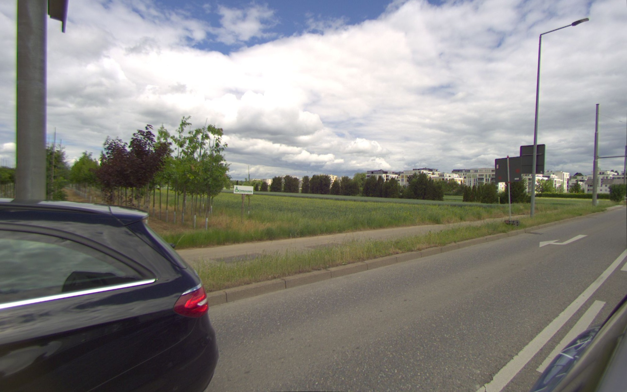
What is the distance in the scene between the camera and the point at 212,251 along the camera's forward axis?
11.1m

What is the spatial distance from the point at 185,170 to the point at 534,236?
53.3 feet

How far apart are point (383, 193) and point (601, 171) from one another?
39.3 metres

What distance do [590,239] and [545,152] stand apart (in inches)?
343

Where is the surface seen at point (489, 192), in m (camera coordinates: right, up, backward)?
(29.77, -0.10, -53.60)

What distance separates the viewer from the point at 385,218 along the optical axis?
20.2m

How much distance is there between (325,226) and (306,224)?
1.20 meters

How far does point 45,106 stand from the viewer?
168 inches

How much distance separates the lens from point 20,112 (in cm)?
412

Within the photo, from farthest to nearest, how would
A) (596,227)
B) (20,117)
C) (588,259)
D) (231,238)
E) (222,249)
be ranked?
(596,227) → (231,238) → (222,249) → (588,259) → (20,117)

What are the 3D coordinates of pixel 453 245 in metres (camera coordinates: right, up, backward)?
(3.89, -1.37, -8.76)

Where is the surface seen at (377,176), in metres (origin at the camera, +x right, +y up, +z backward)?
(15.54, 3.51, -73.46)

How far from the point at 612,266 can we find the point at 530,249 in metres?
1.98

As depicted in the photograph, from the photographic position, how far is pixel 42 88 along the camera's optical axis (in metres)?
4.24

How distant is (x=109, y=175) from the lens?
17802 mm

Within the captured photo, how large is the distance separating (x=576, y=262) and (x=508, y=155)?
742cm

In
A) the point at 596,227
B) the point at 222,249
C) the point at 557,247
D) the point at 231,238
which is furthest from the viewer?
the point at 596,227

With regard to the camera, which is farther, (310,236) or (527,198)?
(527,198)

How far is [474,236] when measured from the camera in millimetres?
10147

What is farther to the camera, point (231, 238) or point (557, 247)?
point (231, 238)

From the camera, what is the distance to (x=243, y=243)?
12.8 meters

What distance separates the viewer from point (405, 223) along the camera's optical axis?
2112 cm

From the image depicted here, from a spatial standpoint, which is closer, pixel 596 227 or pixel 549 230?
pixel 549 230
